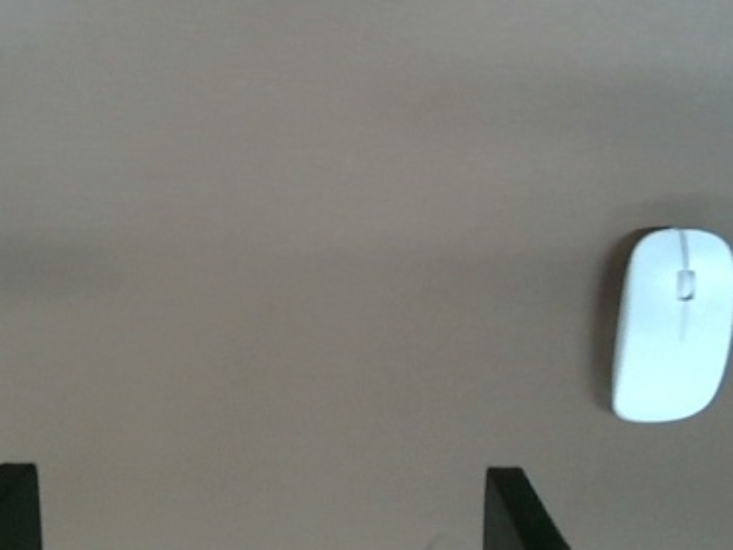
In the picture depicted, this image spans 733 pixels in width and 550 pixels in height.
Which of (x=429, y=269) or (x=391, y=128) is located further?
(x=429, y=269)

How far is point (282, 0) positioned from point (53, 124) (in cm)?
12.9

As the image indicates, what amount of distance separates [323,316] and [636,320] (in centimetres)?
16.4

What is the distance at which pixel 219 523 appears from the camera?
450 millimetres

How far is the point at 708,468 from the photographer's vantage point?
471 millimetres

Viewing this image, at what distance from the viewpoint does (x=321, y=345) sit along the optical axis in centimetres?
41.8

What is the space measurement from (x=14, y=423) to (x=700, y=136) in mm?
401

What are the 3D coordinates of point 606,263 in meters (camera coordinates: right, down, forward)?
(0.129, -0.007, 0.420)

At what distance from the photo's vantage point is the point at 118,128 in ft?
1.204

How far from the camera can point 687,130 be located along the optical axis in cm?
39.9

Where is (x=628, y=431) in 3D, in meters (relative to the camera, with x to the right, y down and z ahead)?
(0.150, 0.090, 0.457)

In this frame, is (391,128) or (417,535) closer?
(391,128)

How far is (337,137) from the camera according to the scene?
38.1cm

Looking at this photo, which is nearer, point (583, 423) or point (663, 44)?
point (663, 44)

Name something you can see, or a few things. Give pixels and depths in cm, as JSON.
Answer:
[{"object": "mouse", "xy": [675, 323], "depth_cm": 41.1}]

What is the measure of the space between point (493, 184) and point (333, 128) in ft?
0.292

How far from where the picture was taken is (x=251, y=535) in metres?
0.455

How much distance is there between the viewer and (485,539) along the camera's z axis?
0.156m
